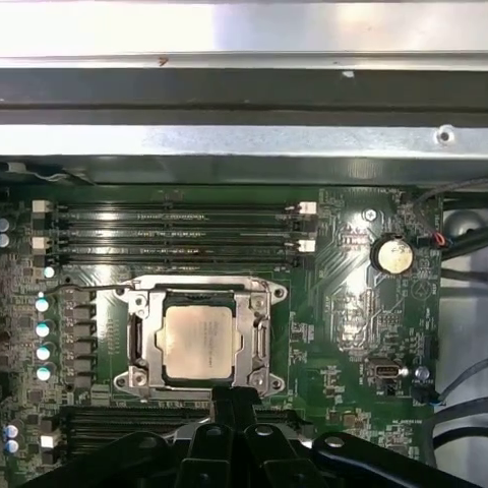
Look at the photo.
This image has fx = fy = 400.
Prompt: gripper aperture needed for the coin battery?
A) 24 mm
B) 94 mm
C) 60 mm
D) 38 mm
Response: A

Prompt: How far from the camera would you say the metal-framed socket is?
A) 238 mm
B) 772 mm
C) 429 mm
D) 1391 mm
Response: A

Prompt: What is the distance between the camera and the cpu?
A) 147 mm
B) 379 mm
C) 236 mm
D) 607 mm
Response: C

